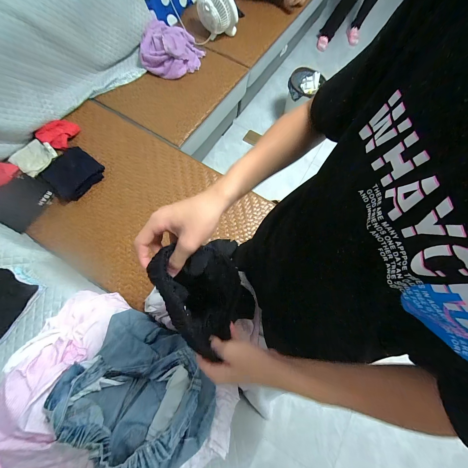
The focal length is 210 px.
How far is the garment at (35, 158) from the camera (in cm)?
95.0
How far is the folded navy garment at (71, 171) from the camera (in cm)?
92.7
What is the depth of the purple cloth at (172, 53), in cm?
117.0
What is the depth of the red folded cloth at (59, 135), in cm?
98.3
